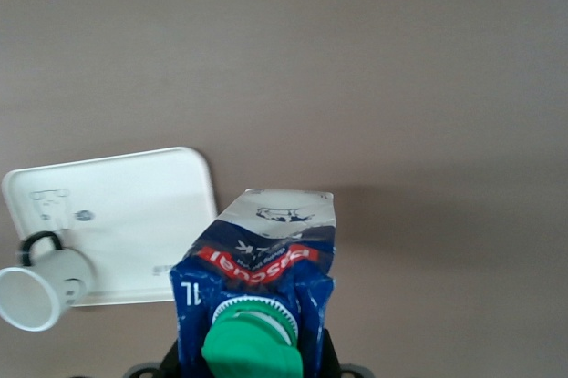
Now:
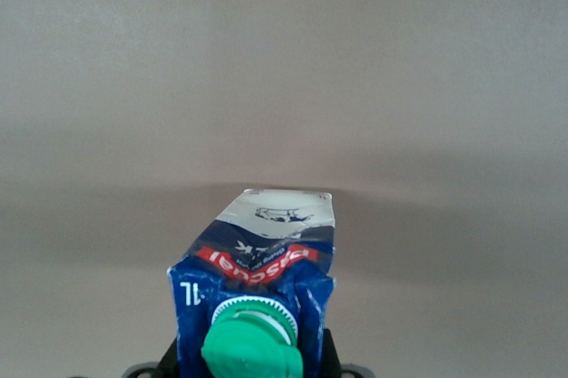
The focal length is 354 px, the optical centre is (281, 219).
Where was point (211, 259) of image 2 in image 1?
moved
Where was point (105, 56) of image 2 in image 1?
[414, 78]
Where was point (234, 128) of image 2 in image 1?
[517, 121]
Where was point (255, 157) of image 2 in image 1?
[533, 142]
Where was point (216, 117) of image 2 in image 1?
[502, 113]
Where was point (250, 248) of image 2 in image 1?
moved
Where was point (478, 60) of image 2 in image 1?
out of view
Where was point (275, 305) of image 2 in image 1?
moved
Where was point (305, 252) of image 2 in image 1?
moved
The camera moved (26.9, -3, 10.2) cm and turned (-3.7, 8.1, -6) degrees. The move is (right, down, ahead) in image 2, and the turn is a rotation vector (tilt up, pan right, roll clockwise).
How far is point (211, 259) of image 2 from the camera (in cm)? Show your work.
In image 1: it moved, so can't triangulate
Estimated depth ~ 13.7 cm
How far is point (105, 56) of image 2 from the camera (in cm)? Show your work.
In image 1: (414, 78)
Lens distortion: small
Without the rotation = (414, 78) rotated by (3.7, -8.1, 6) degrees = (377, 70)
Disparity in x = 377 - 105 = 272 px
Pixels from centre = 377 - 281 = 96 px
Depth = (focal length * move right - pixels from centre * move ahead) / disparity = (354 * 26.9 - 96 * 10.2) / 272 = (9522.6 - 979.2) / 272 = 8543.4 / 272 = 31.4 cm
